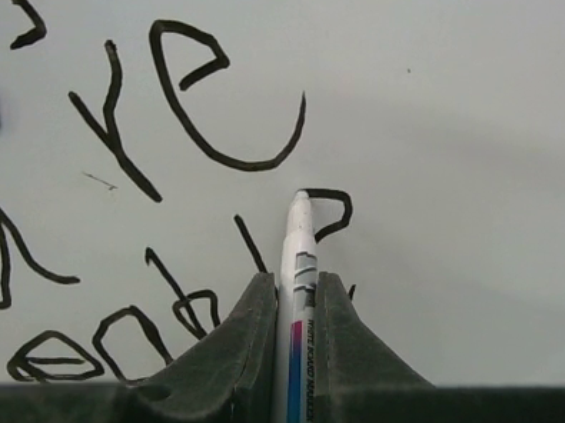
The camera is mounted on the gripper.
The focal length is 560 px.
**Question:** Please compute the straight-line distance between the surface at (105,57) and the surface at (514,2). (in inches)
**Answer:** 4.7 inches

**Question:** At what distance from the camera does the surface at (355,335) appear (inches)?
**Answer:** 4.0 inches

**Question:** Which one is deeper in the image, the surface at (146,233) or the surface at (105,57)?
**Answer:** the surface at (146,233)

**Question:** Say whether the surface at (30,333) sits closer to the lens than the surface at (514,2) does. Write 1 for yes and 0 for no.
**Answer:** 0

**Question:** How far does the camera sit from the surface at (296,109) (inches)?
**Answer:** 6.8 inches

**Question:** Give the depth of the surface at (548,205) relative to the camera. (in inches)
**Answer:** 7.5 inches

**Question:** Estimate the distance that separates the surface at (355,335) and the surface at (146,233). (in inches)
**Answer:** 4.2 inches

